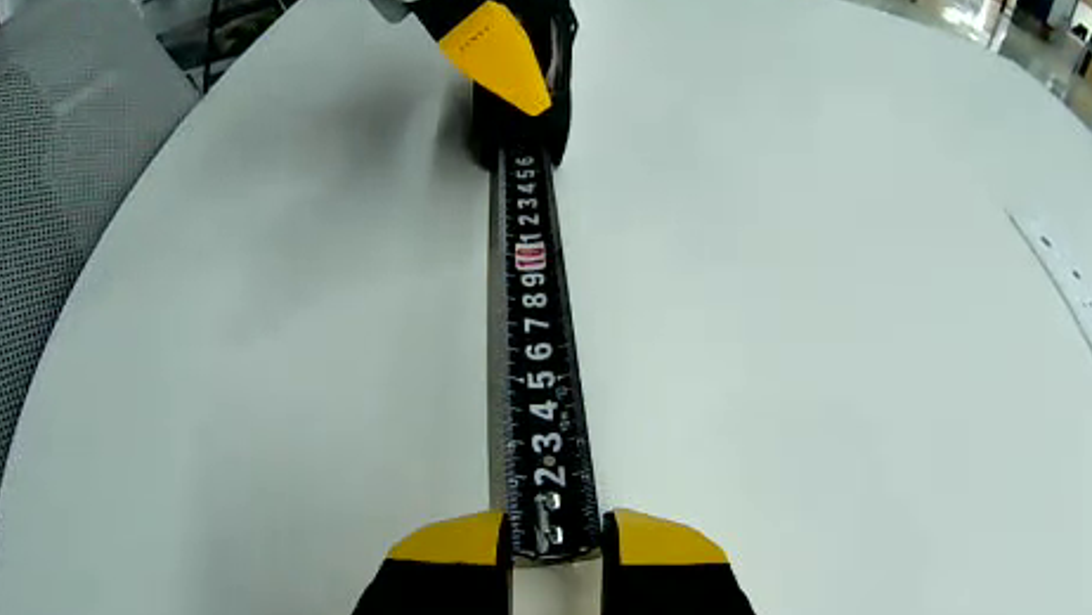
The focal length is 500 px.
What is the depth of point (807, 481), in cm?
13.0
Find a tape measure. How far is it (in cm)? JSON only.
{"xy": [544, 467], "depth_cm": 11.6}
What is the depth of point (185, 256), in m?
0.188
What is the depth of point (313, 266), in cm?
18.4
